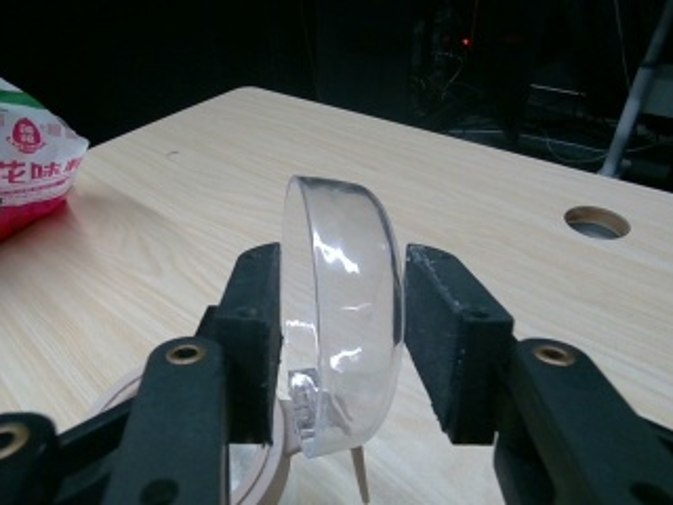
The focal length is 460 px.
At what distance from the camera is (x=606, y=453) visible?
0.172 feet

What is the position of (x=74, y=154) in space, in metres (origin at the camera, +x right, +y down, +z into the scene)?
(-0.242, -0.090, 0.404)

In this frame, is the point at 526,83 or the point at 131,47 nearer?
the point at 131,47

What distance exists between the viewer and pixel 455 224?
0.412 m

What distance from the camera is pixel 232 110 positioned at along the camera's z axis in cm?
65.0

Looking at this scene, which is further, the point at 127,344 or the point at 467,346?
the point at 127,344

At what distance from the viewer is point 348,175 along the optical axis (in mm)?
487

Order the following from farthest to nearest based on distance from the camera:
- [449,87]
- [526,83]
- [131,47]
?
[449,87], [526,83], [131,47]

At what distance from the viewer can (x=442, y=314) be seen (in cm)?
8.3

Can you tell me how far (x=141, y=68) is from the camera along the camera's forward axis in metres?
1.333

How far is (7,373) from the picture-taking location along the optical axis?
0.298m

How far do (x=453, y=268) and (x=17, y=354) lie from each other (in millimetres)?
340

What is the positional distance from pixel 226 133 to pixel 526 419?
22.83 inches

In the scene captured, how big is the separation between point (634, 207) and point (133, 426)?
474 millimetres

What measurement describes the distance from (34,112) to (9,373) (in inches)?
8.28

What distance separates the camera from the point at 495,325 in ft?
0.245

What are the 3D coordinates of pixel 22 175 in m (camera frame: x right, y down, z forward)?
(-0.269, -0.066, 0.370)

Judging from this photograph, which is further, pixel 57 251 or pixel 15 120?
pixel 57 251

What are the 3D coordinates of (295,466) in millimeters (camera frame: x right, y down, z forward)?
(-22, 115, 245)

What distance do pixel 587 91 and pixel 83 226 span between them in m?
2.054

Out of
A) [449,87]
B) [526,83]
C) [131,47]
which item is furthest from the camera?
[449,87]

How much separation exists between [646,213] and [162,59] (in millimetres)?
1384

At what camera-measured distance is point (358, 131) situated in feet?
1.881
